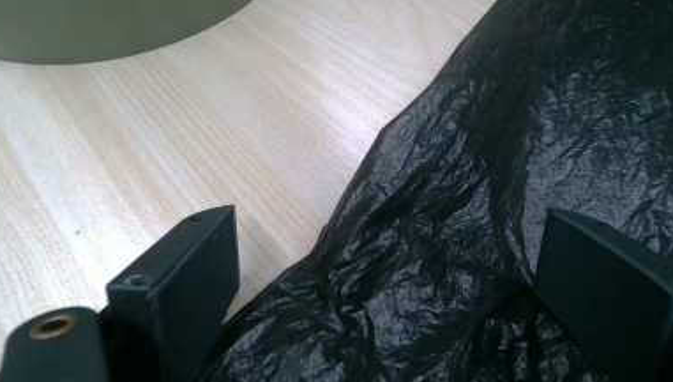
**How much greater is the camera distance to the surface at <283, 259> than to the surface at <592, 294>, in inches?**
Approx. 1.5 inches

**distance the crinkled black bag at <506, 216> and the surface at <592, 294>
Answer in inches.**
Approx. 1.1 inches

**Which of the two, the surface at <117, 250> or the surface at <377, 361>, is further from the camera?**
The surface at <117, 250>

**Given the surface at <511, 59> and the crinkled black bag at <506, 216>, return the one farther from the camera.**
The surface at <511, 59>

